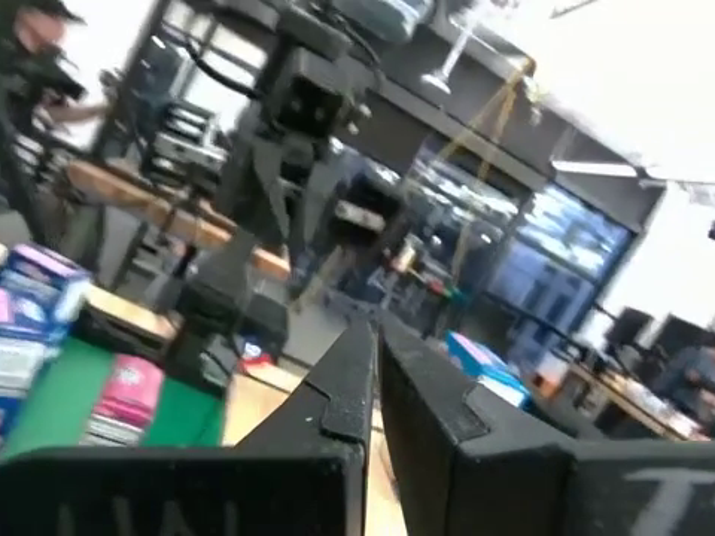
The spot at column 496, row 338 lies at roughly 4.9 m from the camera.
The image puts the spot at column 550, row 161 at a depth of 4.6 m.
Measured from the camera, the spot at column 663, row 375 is 3.8 m away.
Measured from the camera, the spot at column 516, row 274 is 4.8 m away.
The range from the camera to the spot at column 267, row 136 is 0.3 m.
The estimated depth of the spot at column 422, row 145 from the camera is 4.4 m.
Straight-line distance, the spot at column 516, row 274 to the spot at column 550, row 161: 1.1 m.
